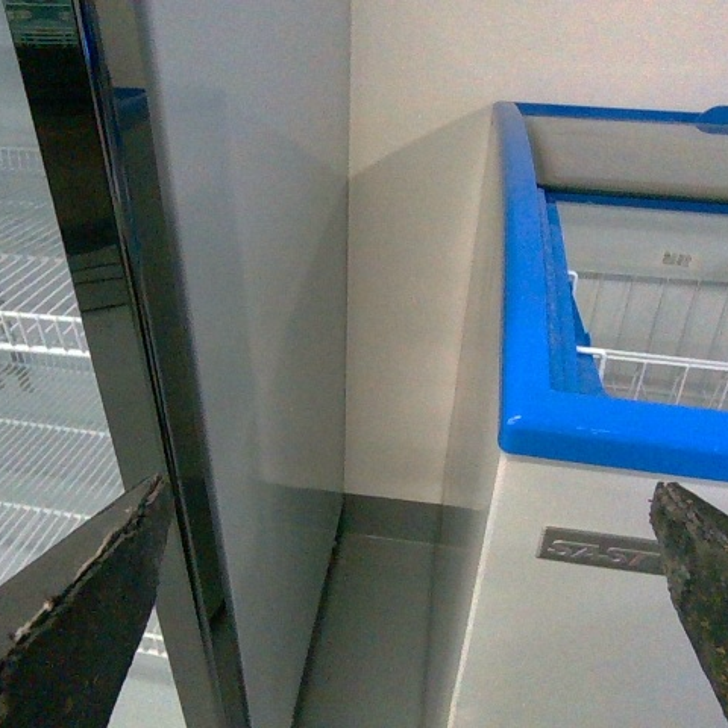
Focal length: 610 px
the fridge at pixel (109, 205) horizontal side vs hand - Left
